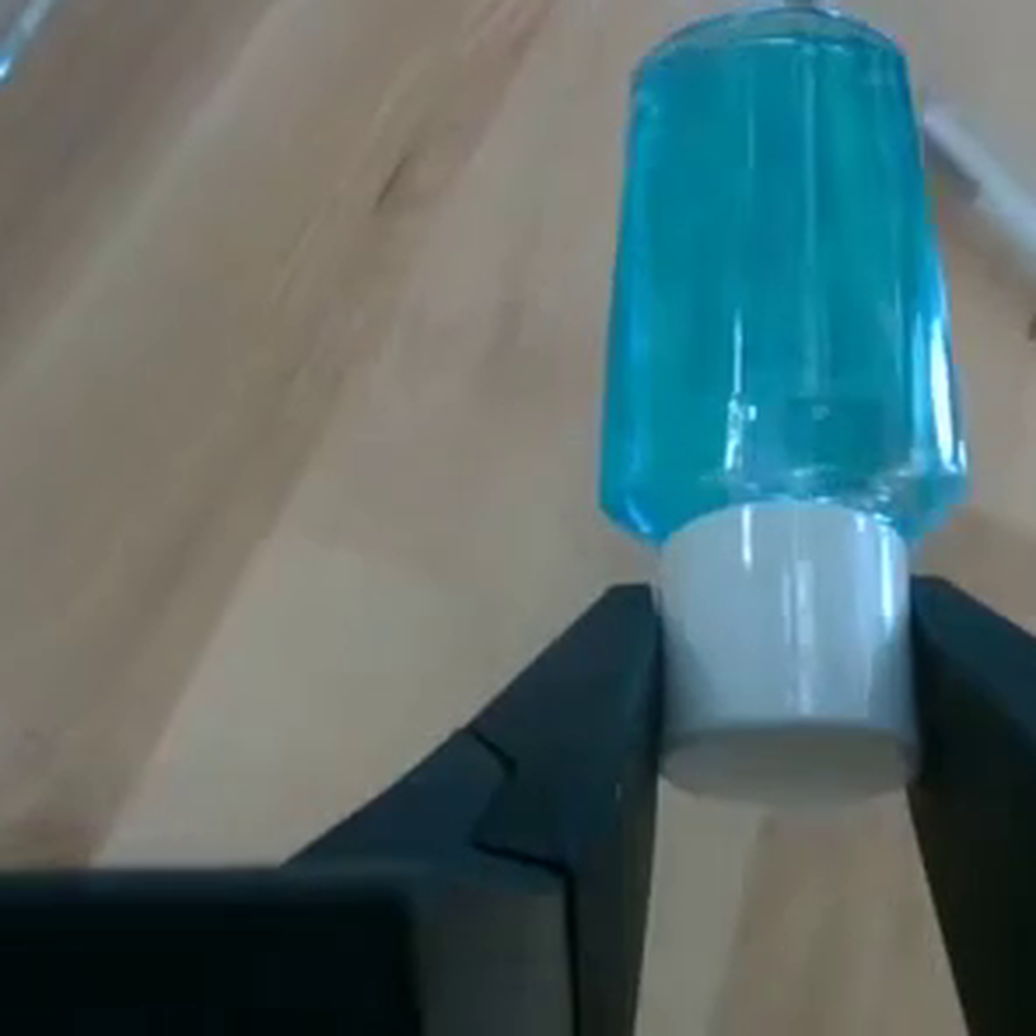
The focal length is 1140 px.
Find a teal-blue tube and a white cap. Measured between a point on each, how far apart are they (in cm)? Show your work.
Teal-blue tube: at (785, 390), depth ~ 10.4 cm
White cap: at (785, 593), depth ~ 9.1 cm
Difference across the image ~ 1.7 cm
Depth difference = 10.4 - 9.1 = 1.3 cm
Distance = sqrt(difference across the image**2 + depth difference**2) = sqrt(1.7**2 + 1.3**2) = 2.1 cm
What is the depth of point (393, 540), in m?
0.175
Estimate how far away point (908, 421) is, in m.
0.105
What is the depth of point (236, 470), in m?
0.170
